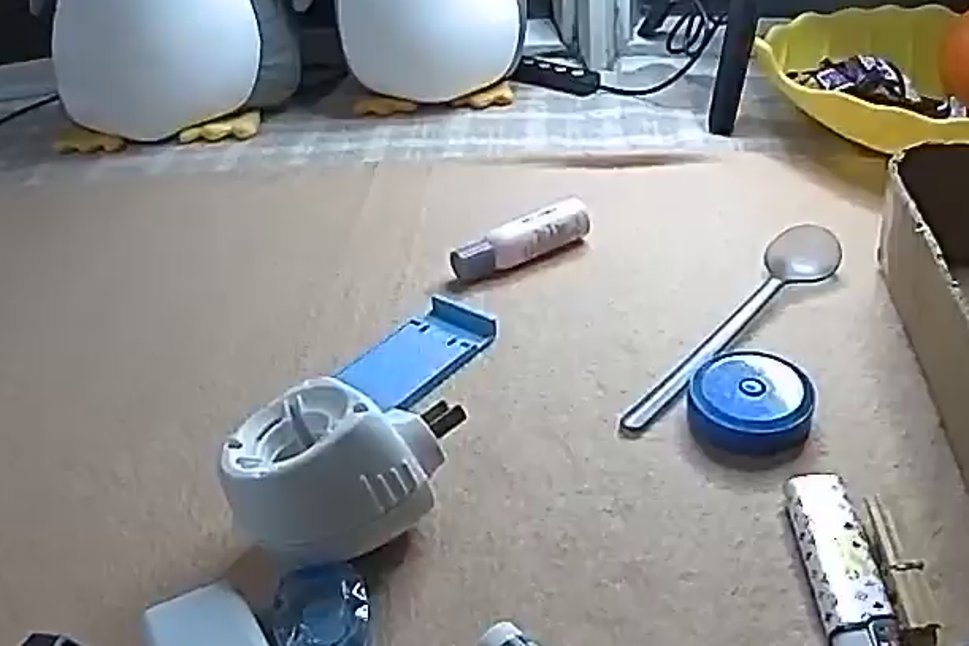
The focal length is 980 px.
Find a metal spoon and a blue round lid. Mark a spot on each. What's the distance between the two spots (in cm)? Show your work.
Metal spoon: at (801, 254), depth ≈ 44.9 cm
Blue round lid: at (747, 397), depth ≈ 36.3 cm
Gap across the image ≈ 8.1 cm
Depth gap = 44.9 - 36.3 = 8.6 cm
Total distance = √(gap across the image² + depth gap²) = √(8.1² + 8.6²) = 11.8 cm
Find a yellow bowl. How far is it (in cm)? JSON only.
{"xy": [906, 38], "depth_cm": 62.5}
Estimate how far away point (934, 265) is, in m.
0.341
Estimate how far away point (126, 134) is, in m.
0.615
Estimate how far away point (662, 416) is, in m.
0.377
